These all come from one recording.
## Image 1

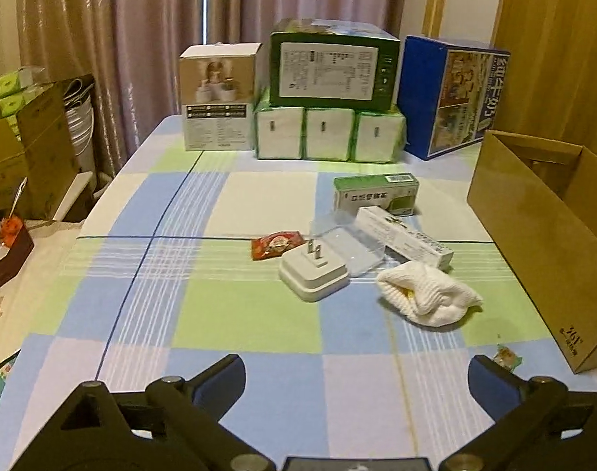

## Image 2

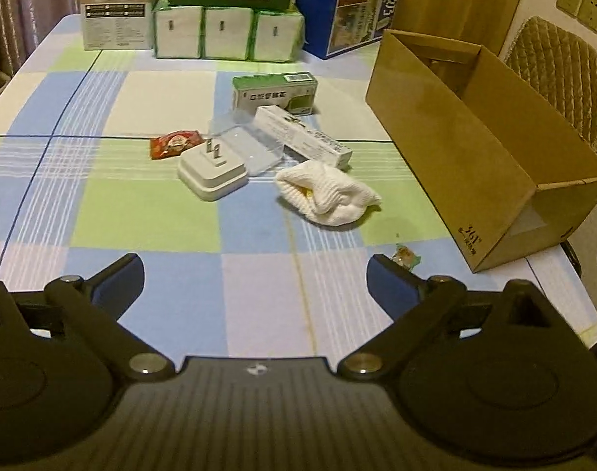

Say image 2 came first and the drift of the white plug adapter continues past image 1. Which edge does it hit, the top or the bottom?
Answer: The bottom.
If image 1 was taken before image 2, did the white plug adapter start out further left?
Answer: No.
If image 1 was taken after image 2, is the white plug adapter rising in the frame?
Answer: No.
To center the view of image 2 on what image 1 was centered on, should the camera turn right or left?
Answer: Left.
